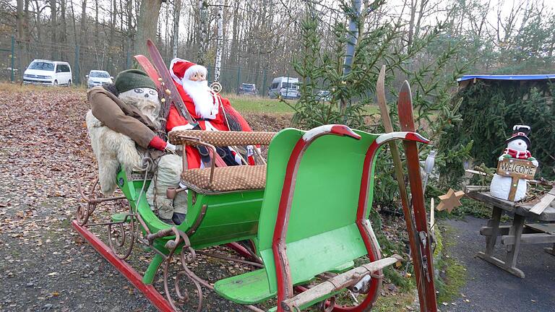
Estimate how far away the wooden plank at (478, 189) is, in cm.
466.8
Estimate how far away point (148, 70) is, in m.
3.486
